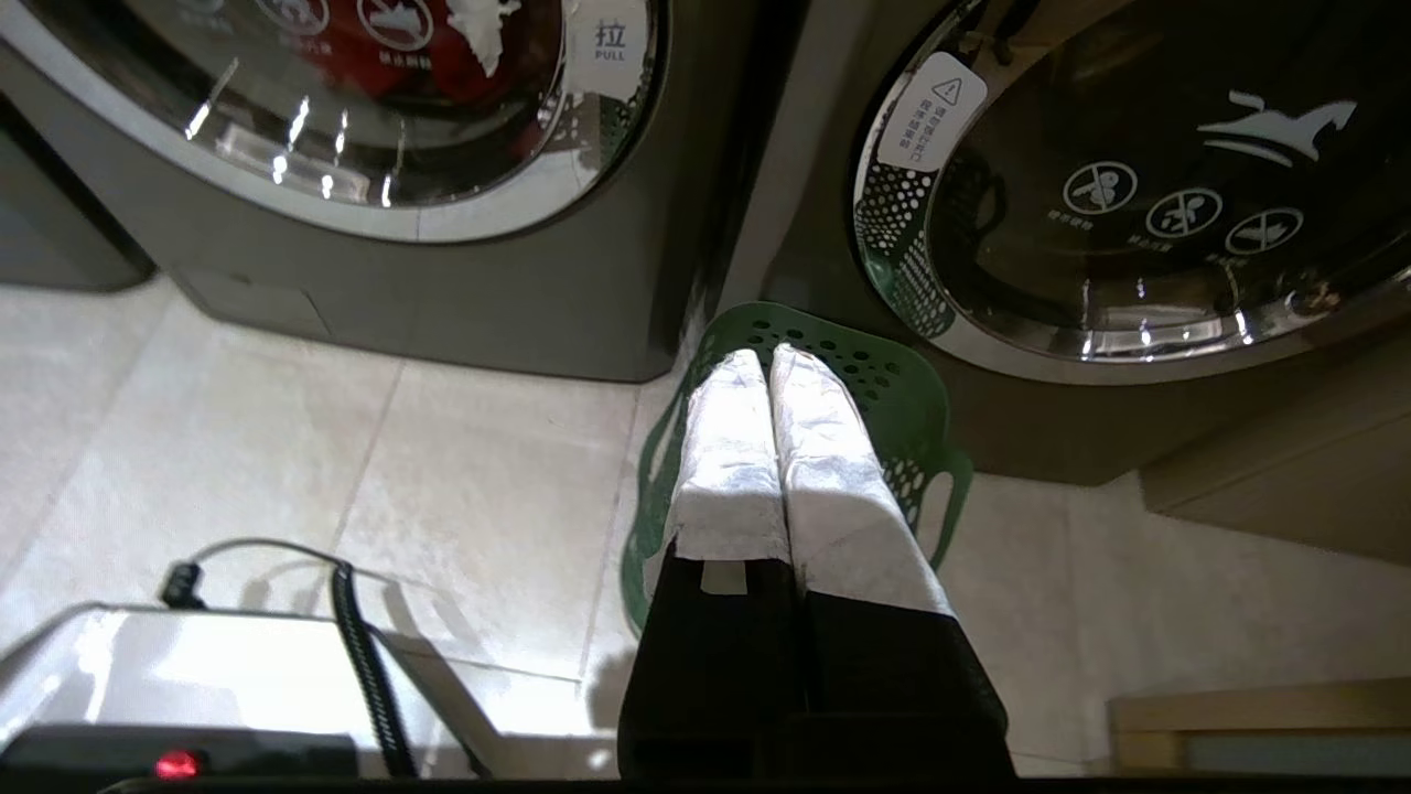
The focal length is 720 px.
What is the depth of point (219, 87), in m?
0.622
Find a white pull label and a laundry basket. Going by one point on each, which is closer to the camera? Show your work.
White pull label: at (943, 97), depth ~ 50.6 cm
Laundry basket: at (889, 376), depth ~ 81.9 cm
Depths: 50.6 < 81.9
Closer: white pull label
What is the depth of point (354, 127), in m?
0.646
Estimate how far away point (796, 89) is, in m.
0.553
